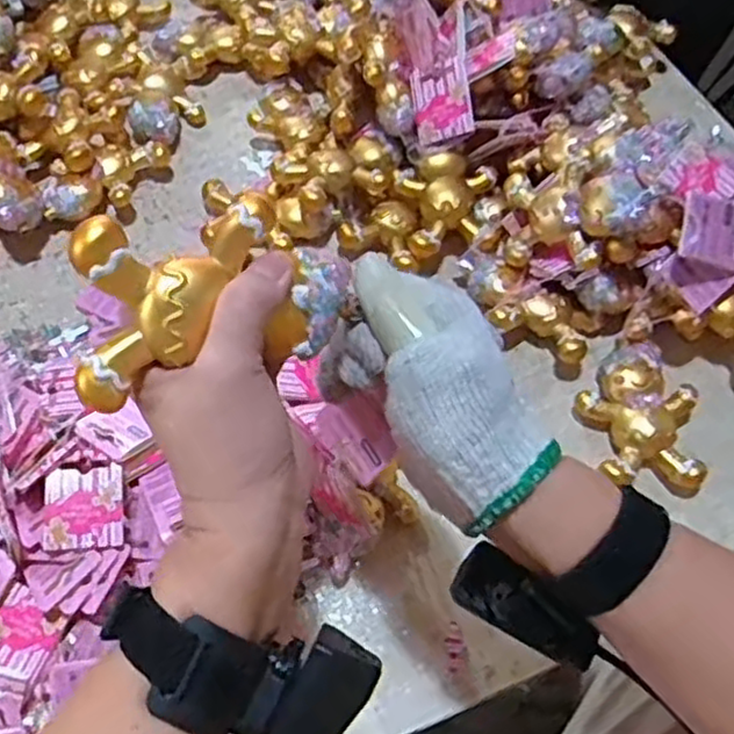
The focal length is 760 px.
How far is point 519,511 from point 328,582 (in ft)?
0.711

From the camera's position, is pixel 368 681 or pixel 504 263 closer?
pixel 368 681

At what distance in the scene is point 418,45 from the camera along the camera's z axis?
60.2cm

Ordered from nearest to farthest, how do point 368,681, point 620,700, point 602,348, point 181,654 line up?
point 181,654, point 368,681, point 620,700, point 602,348

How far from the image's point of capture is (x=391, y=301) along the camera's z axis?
32.3 centimetres

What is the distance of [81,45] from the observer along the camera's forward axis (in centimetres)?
68.0

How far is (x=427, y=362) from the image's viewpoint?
0.307 meters

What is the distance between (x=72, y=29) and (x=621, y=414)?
23.18 inches

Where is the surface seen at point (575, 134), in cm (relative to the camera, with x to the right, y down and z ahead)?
(16.1, -18.2, 60.4)

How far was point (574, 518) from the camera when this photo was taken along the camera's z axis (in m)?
0.312

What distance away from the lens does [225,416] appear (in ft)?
0.911

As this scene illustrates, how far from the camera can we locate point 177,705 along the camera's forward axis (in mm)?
259

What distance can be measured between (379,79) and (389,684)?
43.6 centimetres

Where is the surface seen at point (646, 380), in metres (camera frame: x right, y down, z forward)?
(0.204, 0.010, 0.569)

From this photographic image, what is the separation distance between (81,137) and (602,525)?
51.3 centimetres

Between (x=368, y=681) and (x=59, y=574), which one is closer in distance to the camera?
(x=368, y=681)

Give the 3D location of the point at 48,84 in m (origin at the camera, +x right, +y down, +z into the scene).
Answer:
(-0.303, -0.268, 0.701)

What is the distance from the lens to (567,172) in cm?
57.5

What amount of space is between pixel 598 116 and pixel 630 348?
0.212 m

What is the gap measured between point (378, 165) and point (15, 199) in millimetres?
288

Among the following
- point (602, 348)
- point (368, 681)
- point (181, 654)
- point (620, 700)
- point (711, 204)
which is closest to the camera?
point (181, 654)

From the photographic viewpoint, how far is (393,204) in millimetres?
617

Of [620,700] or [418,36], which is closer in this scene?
[620,700]
